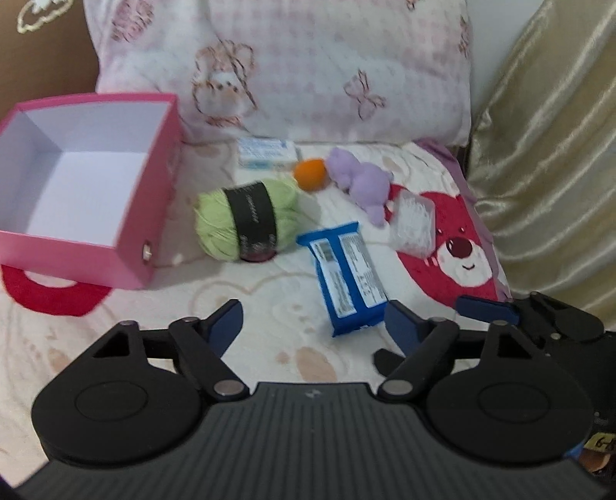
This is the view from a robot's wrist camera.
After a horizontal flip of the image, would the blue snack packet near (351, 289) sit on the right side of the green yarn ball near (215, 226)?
no
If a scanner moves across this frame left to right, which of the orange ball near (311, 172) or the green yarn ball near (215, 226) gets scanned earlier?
the green yarn ball
